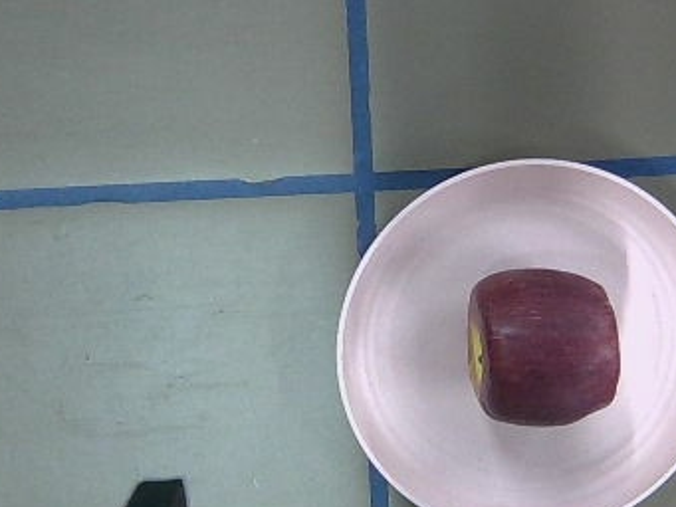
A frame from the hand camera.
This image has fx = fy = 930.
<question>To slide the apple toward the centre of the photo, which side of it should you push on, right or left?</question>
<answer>right</answer>
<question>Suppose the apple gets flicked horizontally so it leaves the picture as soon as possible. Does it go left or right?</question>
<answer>right</answer>
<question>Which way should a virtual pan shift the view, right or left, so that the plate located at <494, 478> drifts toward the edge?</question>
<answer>left</answer>
